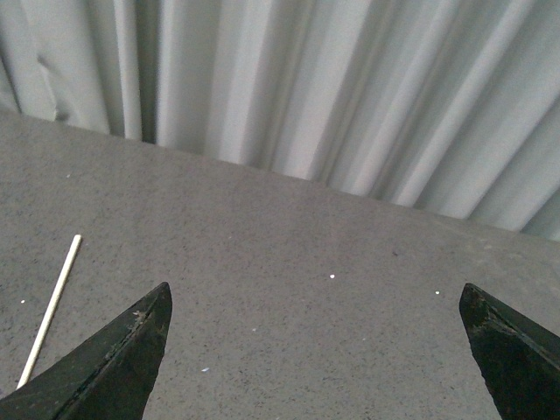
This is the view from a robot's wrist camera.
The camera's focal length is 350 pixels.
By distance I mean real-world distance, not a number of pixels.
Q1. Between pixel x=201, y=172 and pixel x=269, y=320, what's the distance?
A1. About 11.8 inches

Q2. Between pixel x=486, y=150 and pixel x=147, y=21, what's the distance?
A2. About 24.6 inches

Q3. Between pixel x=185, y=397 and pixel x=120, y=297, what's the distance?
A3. About 5.1 inches

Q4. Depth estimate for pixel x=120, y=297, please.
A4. About 14.6 inches

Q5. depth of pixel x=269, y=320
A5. About 15.6 inches

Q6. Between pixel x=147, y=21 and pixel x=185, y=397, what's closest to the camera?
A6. Pixel x=185, y=397

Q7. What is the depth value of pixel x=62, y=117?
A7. About 23.9 inches

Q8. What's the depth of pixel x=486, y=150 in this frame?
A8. About 25.2 inches

